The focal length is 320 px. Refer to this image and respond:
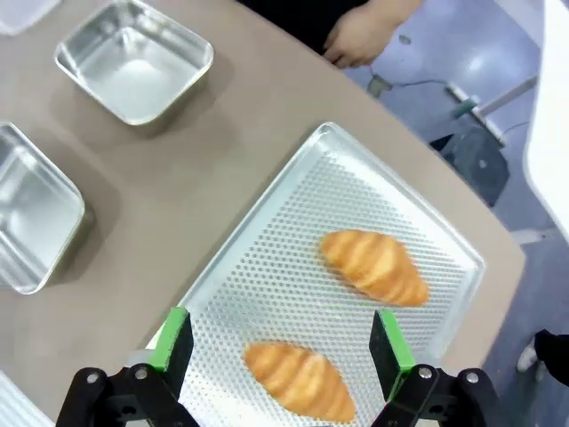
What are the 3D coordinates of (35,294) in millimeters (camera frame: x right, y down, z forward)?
(-293, 88, 289)

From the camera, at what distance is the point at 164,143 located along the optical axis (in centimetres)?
34.5

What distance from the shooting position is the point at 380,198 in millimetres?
387

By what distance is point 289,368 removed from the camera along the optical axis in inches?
11.73

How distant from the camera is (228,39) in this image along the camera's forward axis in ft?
1.247

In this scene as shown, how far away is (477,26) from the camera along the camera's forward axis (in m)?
1.828

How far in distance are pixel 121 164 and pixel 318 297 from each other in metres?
0.272

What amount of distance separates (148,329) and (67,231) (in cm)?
14.4

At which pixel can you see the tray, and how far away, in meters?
[267, 253], 0.350 meters

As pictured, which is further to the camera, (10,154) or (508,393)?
(508,393)

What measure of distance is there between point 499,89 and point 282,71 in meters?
2.110

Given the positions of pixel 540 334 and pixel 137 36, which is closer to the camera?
pixel 137 36

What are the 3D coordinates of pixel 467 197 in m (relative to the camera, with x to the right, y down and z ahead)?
(0.266, -0.032, 0.419)

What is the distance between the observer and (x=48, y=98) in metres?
0.321

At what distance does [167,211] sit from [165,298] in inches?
3.72

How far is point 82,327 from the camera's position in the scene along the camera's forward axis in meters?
0.297

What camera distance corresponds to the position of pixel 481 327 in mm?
394
